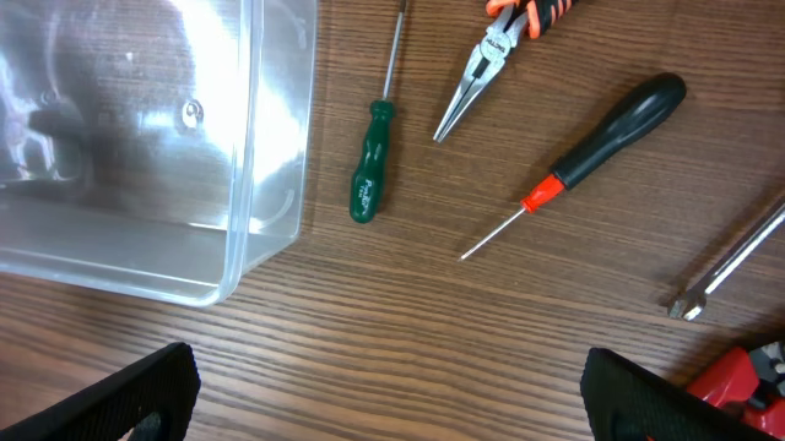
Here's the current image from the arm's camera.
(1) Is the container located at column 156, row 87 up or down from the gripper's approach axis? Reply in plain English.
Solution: Move the gripper up.
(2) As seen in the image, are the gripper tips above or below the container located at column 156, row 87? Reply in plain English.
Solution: In the image, the gripper tips are below the container located at column 156, row 87.
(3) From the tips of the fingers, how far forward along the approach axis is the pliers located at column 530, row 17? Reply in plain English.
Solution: 16.4 centimetres from the fingertips.
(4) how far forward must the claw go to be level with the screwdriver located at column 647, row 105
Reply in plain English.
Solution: Roughly 13.5 centimetres.
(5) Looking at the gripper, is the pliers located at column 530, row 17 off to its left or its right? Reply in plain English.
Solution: For the pliers located at column 530, row 17, it's right.
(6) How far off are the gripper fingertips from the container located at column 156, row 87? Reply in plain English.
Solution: Looks like 27.1 centimetres.
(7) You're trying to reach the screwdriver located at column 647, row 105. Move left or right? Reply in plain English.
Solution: That's right.
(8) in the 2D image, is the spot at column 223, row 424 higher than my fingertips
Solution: No.
